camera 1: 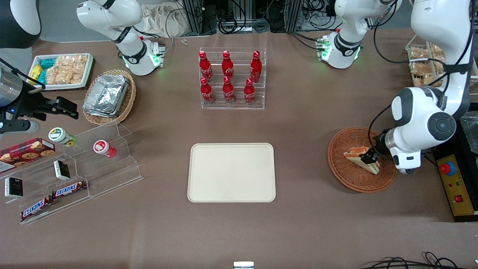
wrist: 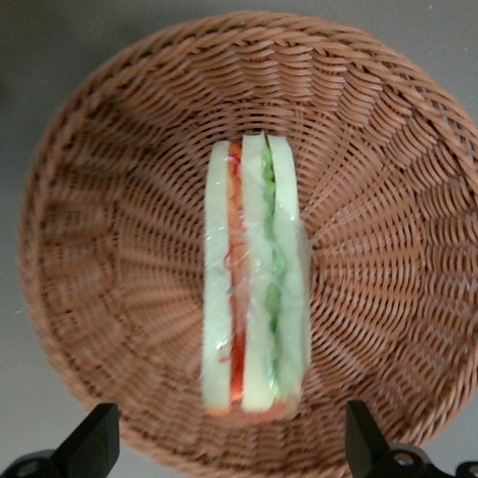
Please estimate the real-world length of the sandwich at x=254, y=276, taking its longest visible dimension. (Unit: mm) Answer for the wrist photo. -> 162 mm
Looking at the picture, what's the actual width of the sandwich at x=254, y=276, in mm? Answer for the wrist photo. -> 58 mm
